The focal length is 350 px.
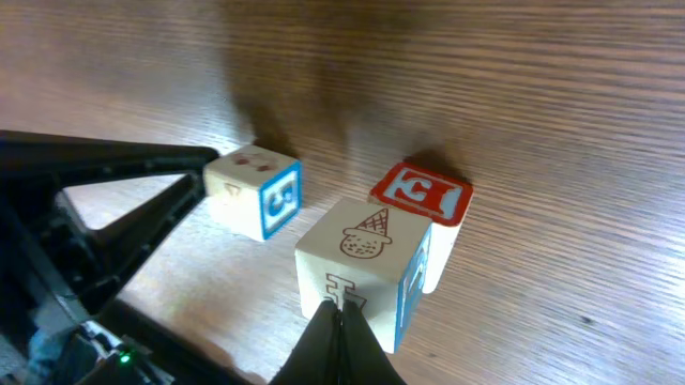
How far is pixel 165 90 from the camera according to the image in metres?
0.185

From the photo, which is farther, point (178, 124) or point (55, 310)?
point (178, 124)

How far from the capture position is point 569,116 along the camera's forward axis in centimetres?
10.0

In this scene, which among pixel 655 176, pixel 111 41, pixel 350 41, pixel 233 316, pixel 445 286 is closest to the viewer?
pixel 655 176

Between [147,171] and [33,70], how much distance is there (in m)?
0.197

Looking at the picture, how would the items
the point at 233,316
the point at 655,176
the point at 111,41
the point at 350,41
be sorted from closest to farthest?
the point at 655,176 → the point at 350,41 → the point at 111,41 → the point at 233,316

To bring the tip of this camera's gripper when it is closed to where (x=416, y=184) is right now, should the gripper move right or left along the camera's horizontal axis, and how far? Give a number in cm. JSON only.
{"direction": "right", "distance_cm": 2.7}

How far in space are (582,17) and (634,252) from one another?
0.243 ft

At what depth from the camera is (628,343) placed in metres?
0.123

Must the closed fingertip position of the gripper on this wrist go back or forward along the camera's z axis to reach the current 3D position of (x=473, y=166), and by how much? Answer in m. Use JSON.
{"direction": "forward", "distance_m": 0.027}

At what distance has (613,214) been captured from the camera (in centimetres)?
10.7

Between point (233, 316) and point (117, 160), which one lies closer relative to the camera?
point (117, 160)

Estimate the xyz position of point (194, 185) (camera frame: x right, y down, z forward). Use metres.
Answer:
(-0.065, -0.003, 0.154)

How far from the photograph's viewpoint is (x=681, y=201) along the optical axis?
97 mm

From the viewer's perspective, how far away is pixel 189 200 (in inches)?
6.07

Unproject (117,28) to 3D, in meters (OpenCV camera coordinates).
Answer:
(-0.117, -0.086, 0.182)

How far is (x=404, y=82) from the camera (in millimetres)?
120

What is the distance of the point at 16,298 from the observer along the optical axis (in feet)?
0.390

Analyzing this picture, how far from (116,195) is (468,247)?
269 mm

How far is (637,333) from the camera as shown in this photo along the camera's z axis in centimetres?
12.0

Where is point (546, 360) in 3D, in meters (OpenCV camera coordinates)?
(0.087, 0.071, 0.144)

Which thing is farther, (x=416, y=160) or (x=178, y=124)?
(x=178, y=124)

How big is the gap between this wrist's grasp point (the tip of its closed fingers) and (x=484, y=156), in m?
0.072

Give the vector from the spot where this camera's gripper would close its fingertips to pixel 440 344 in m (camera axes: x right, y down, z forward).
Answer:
(0.050, 0.041, 0.077)

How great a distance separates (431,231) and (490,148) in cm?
3.6

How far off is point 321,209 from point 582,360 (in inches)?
4.91

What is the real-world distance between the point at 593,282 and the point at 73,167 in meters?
0.182
